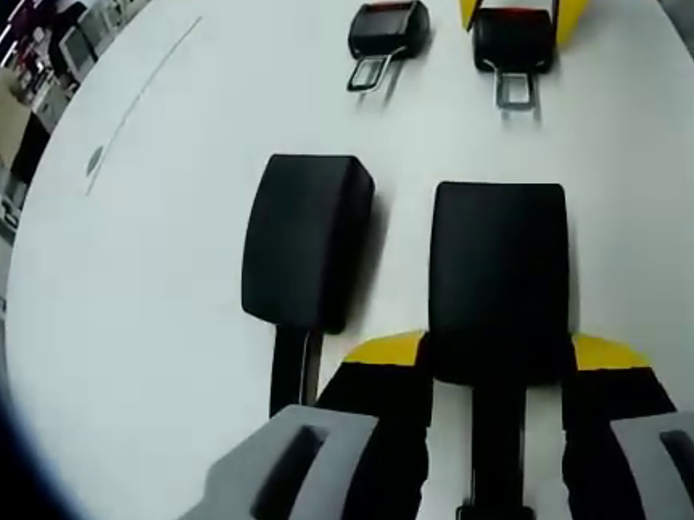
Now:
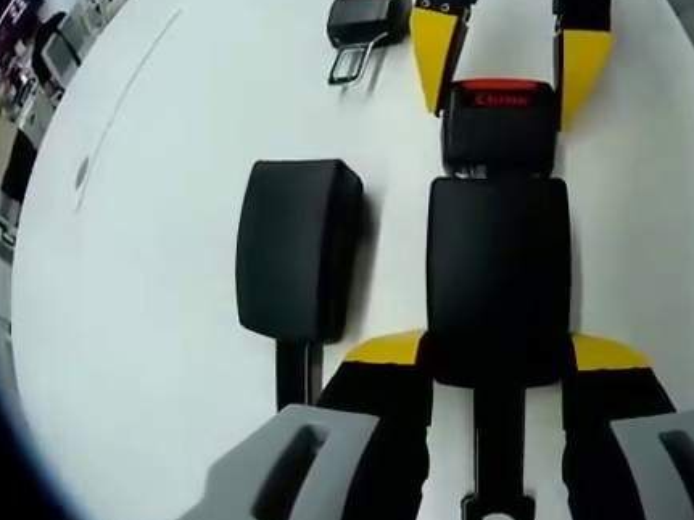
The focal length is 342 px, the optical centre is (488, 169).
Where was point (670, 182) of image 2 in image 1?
[673, 196]
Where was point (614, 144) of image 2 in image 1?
[619, 158]
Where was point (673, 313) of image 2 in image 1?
[675, 322]
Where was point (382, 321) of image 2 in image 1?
[383, 322]
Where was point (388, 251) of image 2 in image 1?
[395, 251]
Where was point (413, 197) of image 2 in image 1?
[419, 200]
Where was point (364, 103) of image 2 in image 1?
[380, 110]
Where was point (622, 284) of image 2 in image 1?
[624, 292]
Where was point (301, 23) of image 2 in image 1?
[322, 34]
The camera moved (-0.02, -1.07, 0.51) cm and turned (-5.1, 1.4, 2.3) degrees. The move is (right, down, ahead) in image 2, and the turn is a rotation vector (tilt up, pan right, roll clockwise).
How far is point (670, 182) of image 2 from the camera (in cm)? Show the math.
In image 1: (673, 196)
Lens distortion: too large to triangulate
Estimated depth ≈ 15.8 cm
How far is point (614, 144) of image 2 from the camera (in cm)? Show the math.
In image 1: (619, 158)
Lens distortion: small
With the camera's turn undone = (619, 158) rotated by (5.1, -1.4, -2.3) degrees = (609, 123)
Parallax in y = 123 − 144 = -21 px
Pixels from centre = 123 − 169 = -46 px
Depth = (focal length × move down − pixels from centre × move ahead) / parallax = (342 × (-1.07) − (-46) × 0.51) / (-21) = (-365.94 − (-23.46)) / (-21) = -342.48 / (-21) = 16.3 cm
